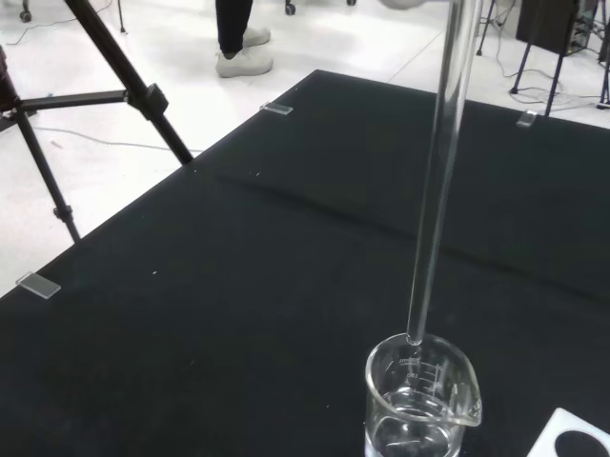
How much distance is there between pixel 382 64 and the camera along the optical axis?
268.4 cm

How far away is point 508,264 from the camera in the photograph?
0.58 meters

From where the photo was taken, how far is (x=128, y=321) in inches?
21.21

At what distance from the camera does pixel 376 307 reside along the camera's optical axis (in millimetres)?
544

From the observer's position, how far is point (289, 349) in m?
0.51

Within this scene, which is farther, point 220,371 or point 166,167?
point 166,167

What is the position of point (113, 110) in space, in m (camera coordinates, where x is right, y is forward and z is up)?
(-0.790, 2.391, 0.485)

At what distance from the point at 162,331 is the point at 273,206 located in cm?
20.8

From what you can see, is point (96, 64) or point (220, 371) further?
point (96, 64)

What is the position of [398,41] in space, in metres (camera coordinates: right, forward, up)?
(0.449, 2.888, 0.930)

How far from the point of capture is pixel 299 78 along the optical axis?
259.8cm

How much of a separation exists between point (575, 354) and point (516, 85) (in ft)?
7.14

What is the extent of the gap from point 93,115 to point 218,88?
0.53 metres

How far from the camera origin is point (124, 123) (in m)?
2.31

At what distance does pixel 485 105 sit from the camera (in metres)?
0.84

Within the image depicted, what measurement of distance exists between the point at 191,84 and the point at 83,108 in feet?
1.51

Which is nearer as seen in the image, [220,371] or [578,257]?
[220,371]

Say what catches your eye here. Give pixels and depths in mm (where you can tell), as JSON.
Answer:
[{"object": "black tripod", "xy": [96, 95], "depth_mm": 729}, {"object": "beaker", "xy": [421, 398]}, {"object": "rod", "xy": [437, 182]}]
